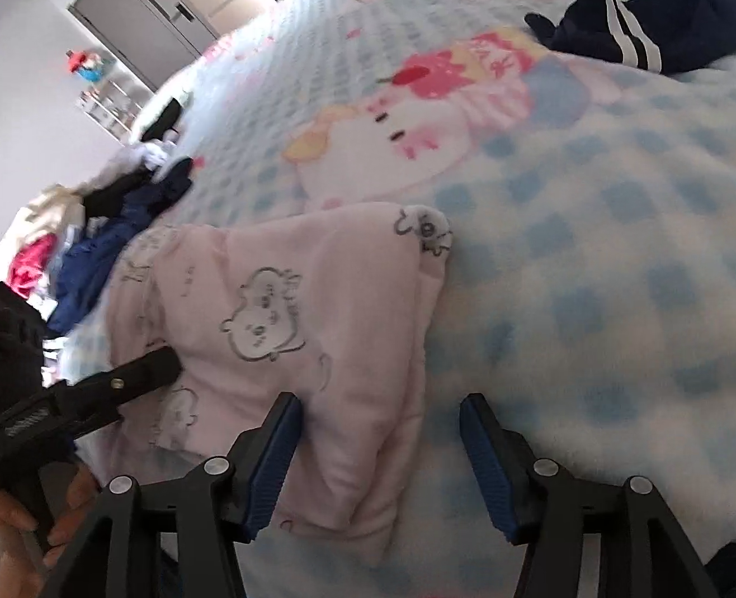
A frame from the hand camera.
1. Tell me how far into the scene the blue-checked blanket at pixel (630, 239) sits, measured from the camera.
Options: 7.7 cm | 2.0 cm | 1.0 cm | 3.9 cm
7.7 cm
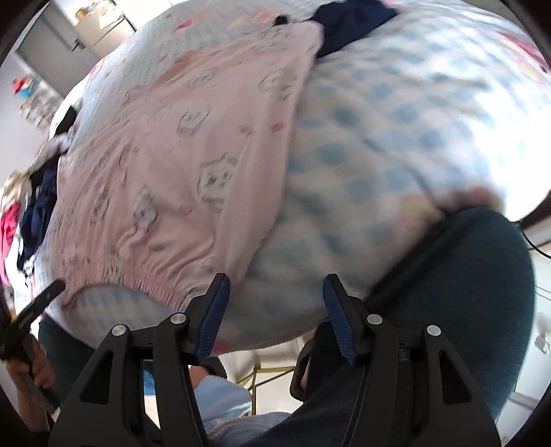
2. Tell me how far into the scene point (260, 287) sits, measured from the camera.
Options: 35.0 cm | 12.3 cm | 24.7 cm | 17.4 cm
12.3 cm
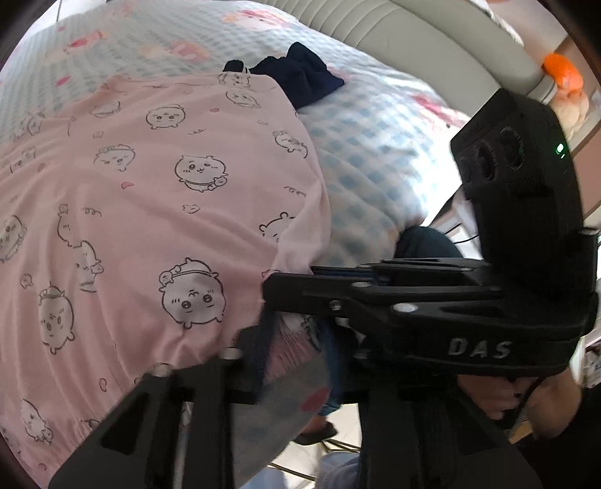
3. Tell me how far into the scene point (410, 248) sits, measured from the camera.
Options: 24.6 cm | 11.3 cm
24.6 cm
